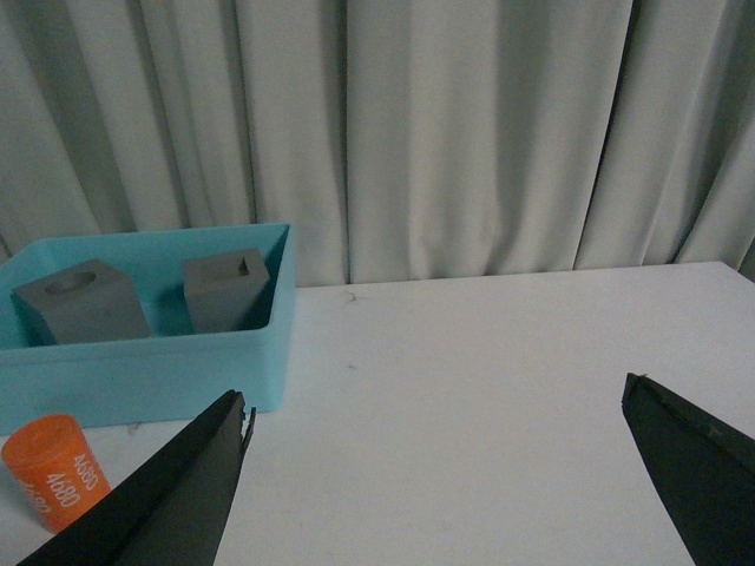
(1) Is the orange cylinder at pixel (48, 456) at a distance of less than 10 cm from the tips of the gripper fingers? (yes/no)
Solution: no
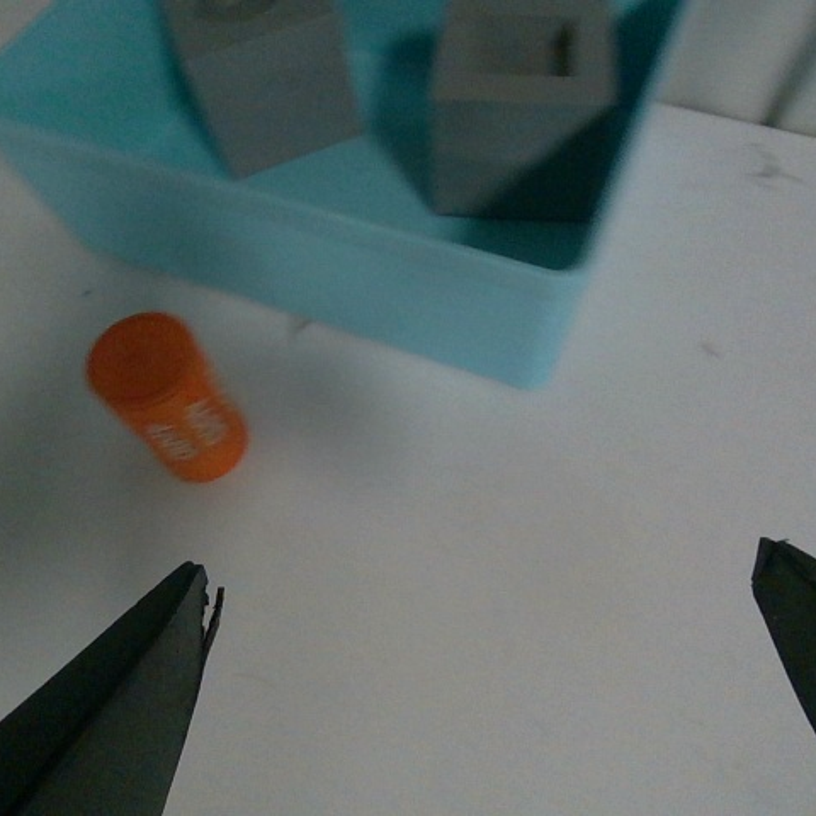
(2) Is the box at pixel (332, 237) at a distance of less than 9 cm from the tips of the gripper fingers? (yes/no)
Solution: no
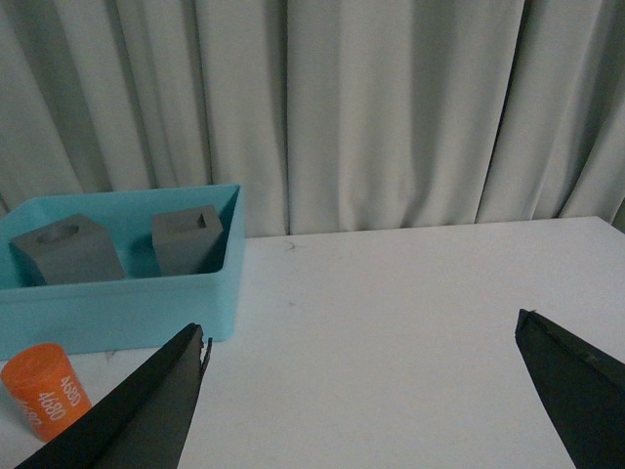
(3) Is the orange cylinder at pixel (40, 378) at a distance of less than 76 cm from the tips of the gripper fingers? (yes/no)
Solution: yes
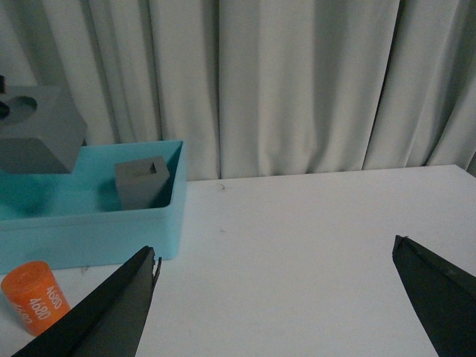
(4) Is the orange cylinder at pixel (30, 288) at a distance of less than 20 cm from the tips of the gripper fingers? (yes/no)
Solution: no
